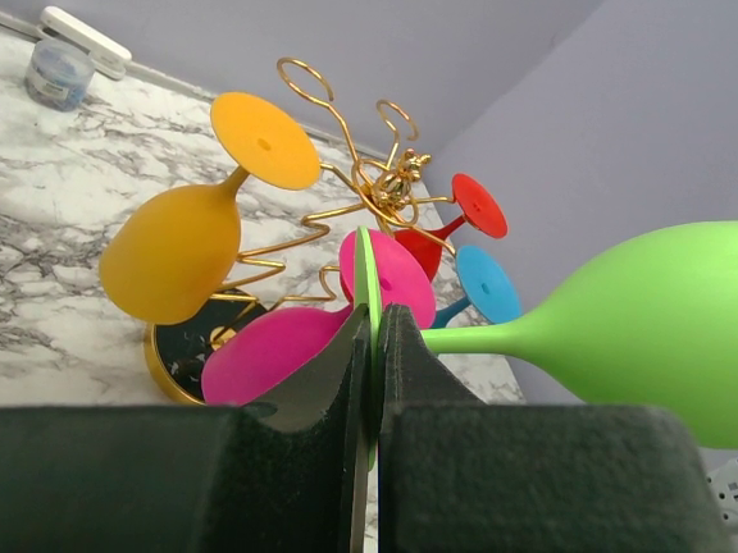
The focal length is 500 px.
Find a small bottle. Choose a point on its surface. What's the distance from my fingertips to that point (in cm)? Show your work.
Where the fingertips would meet: at (381, 315), depth ≈ 14.9 cm
Small bottle: at (60, 69), depth ≈ 55.0 cm
Ahead = object depth − fingertip depth = 55.0 − 14.9 = 40.1 cm
Right of the fingertips ≈ -37.5 cm
Down from the fingertips ≈ -22.1 cm
Straight-line distance = √(ahead² + right² + down²) = √(40.1² + (-37.5)² + (-22.1)²) = 59.2 cm
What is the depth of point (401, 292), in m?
0.314
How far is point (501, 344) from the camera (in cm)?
16.4
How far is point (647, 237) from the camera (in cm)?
17.5
